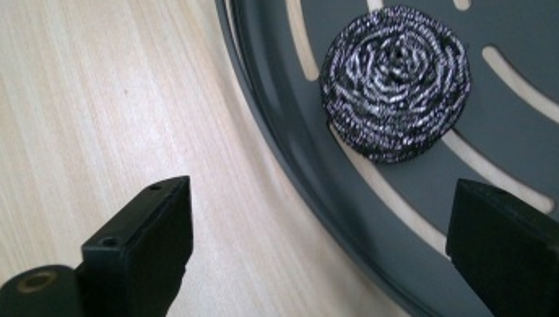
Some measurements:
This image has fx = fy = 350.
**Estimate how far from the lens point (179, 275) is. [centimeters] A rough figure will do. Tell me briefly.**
About 9 cm from the camera.

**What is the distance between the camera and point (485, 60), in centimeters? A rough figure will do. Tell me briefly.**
Close to 17 cm.

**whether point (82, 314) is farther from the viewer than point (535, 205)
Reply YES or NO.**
NO

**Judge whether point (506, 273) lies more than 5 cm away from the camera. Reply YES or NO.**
YES

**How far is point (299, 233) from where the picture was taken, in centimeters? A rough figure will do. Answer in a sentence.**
It's 17 cm away.

